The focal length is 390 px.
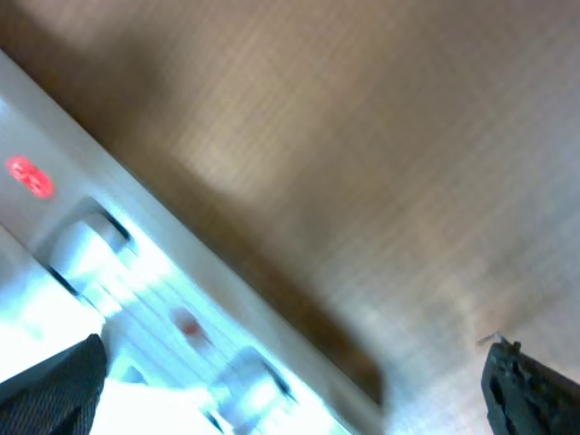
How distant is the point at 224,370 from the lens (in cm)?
9.8

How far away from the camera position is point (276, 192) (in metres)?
0.103

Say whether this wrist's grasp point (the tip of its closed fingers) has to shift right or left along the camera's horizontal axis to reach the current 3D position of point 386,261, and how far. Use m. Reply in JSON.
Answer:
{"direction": "right", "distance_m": 0.023}

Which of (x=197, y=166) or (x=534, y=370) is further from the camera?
(x=197, y=166)

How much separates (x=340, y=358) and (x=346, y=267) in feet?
0.088

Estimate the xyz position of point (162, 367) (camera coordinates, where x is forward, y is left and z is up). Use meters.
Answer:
(0.101, 0.033, -0.039)

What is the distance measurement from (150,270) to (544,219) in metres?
0.095

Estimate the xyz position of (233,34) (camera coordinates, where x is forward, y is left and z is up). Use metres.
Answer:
(0.097, 0.014, 0.045)

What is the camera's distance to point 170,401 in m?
0.103

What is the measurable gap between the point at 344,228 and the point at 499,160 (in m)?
0.040

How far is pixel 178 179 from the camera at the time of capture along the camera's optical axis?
10.8 centimetres

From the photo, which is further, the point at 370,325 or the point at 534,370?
the point at 370,325

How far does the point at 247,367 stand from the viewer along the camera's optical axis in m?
0.097

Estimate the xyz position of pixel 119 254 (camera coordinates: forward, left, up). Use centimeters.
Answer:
(9.6, 4.2, -0.9)

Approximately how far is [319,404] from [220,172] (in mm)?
64

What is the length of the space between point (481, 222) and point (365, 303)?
0.035 m

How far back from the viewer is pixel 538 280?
0.093 m

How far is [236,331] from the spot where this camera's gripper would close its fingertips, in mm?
16

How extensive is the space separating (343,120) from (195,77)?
40 mm

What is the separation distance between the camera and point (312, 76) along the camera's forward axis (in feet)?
0.311

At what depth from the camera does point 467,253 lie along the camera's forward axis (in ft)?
0.313

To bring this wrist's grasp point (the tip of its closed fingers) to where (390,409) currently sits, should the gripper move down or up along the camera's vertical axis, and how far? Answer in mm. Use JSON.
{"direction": "down", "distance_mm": 19}

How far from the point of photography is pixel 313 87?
0.095 meters

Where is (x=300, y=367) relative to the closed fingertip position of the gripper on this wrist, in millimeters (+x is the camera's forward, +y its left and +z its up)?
(4, -1, -3)
